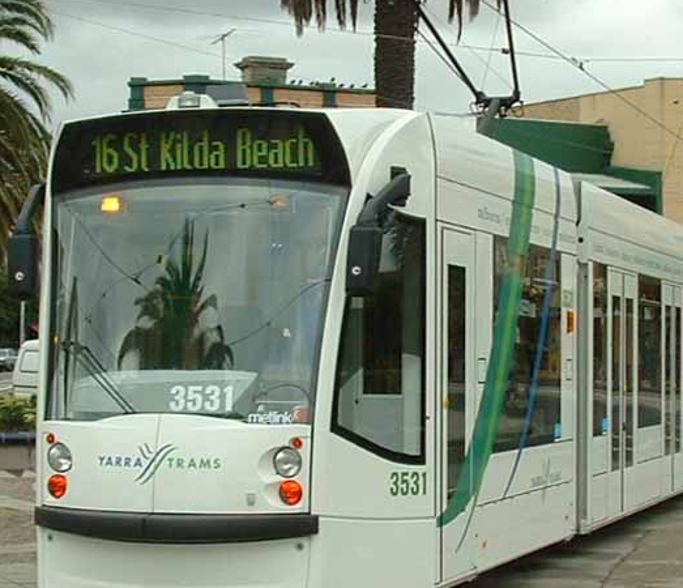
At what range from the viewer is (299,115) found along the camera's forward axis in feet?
32.3

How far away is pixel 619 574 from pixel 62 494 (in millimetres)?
5622

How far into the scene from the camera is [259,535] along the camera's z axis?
911cm

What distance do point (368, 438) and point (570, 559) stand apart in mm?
5274

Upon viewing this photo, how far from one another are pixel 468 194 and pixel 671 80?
4785cm

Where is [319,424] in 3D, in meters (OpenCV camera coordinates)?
(-0.13, 0.78, 9.23)

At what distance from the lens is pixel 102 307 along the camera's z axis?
9894mm

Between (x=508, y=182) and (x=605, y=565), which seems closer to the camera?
(x=508, y=182)

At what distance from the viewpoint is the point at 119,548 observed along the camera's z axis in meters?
9.40

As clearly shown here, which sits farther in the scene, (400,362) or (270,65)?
(270,65)

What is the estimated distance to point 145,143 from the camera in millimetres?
10119

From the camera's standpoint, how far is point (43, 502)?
9.80 metres

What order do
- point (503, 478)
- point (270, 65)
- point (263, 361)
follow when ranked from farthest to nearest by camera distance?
point (270, 65) > point (503, 478) > point (263, 361)

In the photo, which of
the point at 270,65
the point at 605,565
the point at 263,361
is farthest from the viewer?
the point at 270,65

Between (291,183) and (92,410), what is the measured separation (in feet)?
6.25

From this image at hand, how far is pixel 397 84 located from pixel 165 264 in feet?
36.8

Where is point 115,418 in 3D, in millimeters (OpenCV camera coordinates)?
(-1398, 771, 9533)

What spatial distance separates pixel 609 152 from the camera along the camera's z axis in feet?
190

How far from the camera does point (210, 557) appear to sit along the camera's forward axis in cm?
923

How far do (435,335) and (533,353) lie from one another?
2356 mm

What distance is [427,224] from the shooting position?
33.0 feet

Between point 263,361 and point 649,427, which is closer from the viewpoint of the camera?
point 263,361

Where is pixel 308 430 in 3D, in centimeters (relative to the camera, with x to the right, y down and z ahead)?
(-20, 82, 920)
